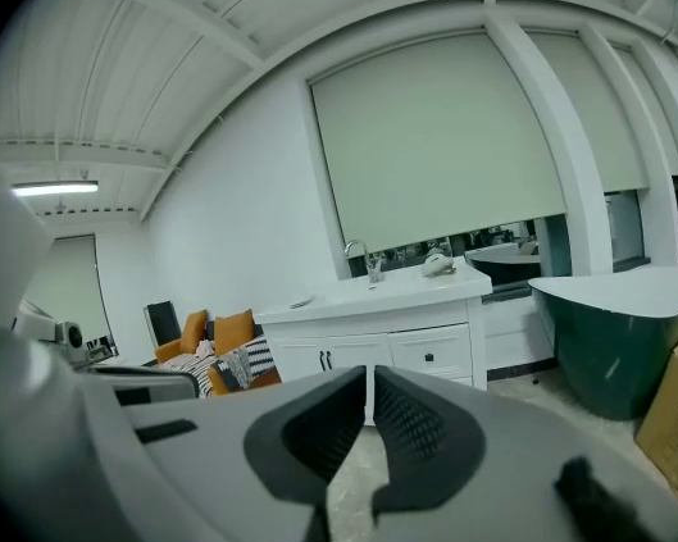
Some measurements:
Work out which of the spot at pixel x=258, y=369 and the vanity at x=391, y=342 is closer to the camera.
[A] the vanity at x=391, y=342 [B] the spot at pixel x=258, y=369
A
Give the depth of the spot at pixel x=303, y=233 relative to the camera.
[A] 138.2 cm [B] 75.7 cm
A
What is the depth value of the spot at pixel x=263, y=214?
[A] 154.2 cm [B] 505.7 cm [C] 229.1 cm [D] 340.3 cm
A
what depth is the spot at pixel x=440, y=105 at
[A] 53.6 cm [B] 98.9 cm
B
The spot at pixel x=408, y=346 closer than 34 cm to the lens?
[A] No [B] Yes
A
Measure the straight-line distance from the vanity at x=391, y=342 to the spot at pixel x=440, y=105.
[A] 253.6 cm [B] 154.7 cm [C] 415.7 cm
B
